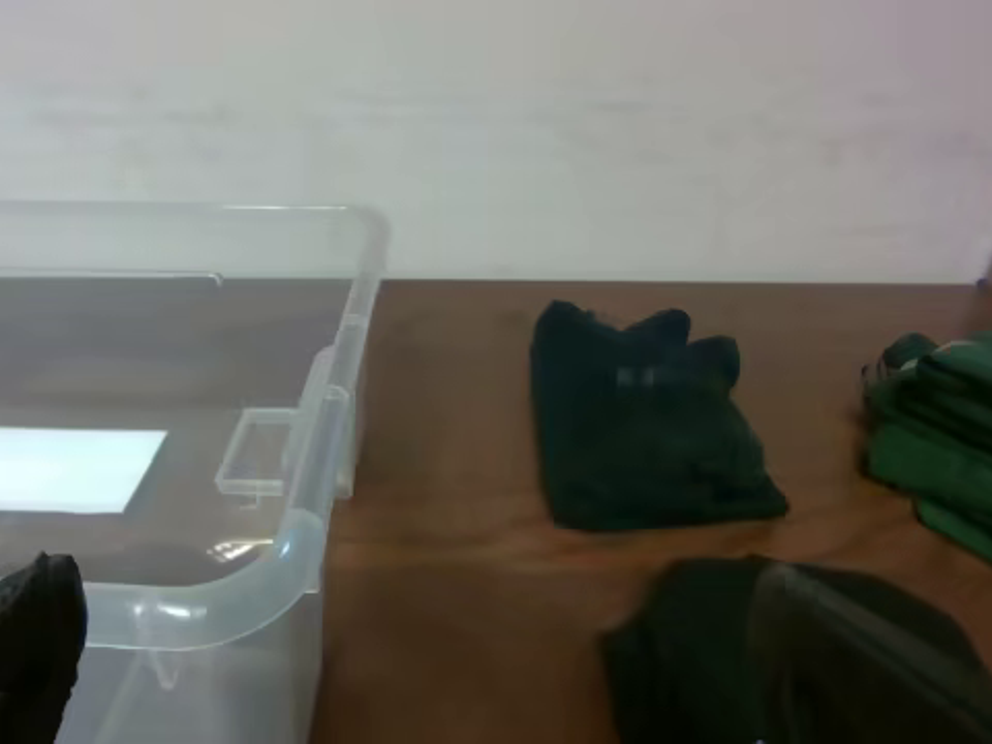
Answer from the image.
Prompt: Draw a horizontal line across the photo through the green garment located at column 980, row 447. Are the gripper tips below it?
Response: Yes.

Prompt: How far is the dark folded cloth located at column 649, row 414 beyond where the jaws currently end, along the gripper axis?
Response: 25.7 centimetres.

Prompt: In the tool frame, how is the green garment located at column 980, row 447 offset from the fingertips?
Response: 29.0 centimetres right, 10.7 centimetres down and 22.5 centimetres forward.

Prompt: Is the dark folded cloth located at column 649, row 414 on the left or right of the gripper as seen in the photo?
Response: Right.

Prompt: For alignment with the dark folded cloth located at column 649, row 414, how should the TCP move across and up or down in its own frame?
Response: 12.8 centimetres right and 10.6 centimetres down.

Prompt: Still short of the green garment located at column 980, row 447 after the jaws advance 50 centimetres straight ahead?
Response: No.

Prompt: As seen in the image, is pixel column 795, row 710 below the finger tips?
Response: Yes.

